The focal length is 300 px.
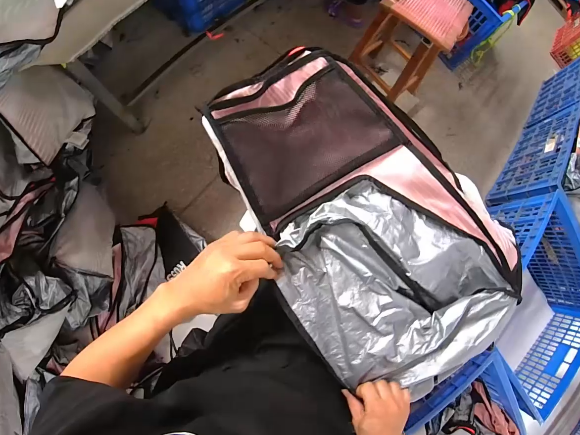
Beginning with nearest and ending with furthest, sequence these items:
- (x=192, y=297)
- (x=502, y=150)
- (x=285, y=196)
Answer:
1. (x=192, y=297)
2. (x=285, y=196)
3. (x=502, y=150)

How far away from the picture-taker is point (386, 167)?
41.8 cm

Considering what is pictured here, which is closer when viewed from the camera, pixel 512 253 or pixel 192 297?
pixel 192 297

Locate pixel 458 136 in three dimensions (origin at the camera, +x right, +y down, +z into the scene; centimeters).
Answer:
(79.6, -37.1, 122.8)

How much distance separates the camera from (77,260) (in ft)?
2.403

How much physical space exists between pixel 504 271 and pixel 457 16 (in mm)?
734

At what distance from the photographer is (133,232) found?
98.7 cm

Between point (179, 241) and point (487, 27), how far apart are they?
1.561m

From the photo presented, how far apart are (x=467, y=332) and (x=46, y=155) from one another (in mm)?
946

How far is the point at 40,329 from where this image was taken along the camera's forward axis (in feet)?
1.947

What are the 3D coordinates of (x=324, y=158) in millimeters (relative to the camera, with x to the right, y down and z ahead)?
(50, -84, 423)

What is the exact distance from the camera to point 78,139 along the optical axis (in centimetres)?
62.2

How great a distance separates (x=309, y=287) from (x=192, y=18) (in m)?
1.298

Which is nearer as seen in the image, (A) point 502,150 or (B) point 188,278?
(B) point 188,278

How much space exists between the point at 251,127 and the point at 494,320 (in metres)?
0.465

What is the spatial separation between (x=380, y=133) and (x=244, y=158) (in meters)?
0.198

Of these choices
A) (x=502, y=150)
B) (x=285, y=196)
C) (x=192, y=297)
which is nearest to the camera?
(x=192, y=297)

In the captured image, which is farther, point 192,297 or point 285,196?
point 285,196

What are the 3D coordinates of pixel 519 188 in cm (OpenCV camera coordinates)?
(97.1, -11.5, 100.4)

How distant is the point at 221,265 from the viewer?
0.344 metres

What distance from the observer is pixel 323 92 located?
41.7cm

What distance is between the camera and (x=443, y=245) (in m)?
0.397

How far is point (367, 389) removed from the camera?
0.401 metres
